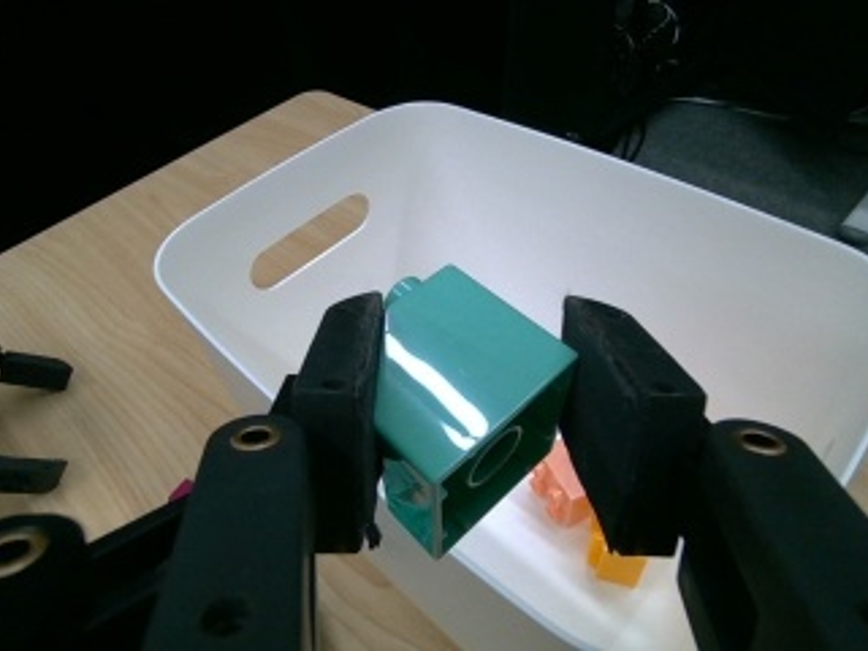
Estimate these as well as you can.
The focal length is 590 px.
Prompt: If I'm looking through this camera, how far away is the teal block?
Options: 15 cm | 9 cm
Response: 9 cm

Prompt: Looking at the picture, what's the actual width of the teal block? Roughly is fine.
Response: 3 cm

